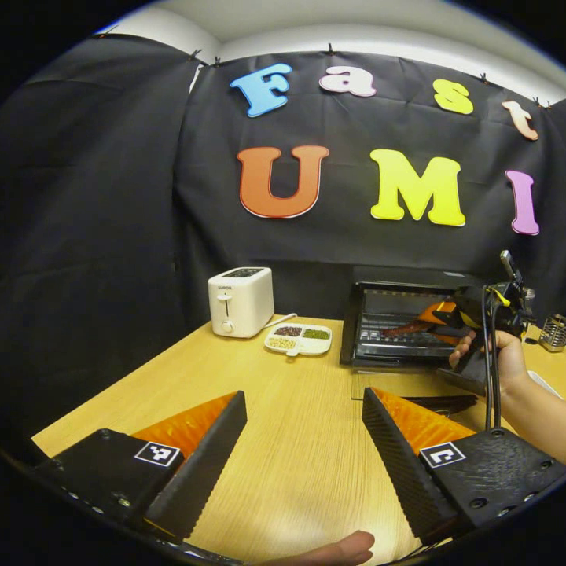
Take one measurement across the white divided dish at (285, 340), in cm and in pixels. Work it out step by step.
Actual size ≈ 15.2 cm
Edge pixels: (264, 339), (331, 339)
Apparent size = 331 − 264 = 67 px
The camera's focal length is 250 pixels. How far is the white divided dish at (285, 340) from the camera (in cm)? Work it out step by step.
Distance from the camera = focal length × actual size ÷ apparent size = 250 × 15.2 ÷ 67 = 56.7 cm
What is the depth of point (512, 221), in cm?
65.0
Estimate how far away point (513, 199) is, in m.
0.635
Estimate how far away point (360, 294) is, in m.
0.421
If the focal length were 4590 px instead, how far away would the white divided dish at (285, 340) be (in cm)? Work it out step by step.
Distance from the camera = focal length × actual size ÷ apparent size = 4590 × 15.2 ÷ 67 = 1041.3 cm
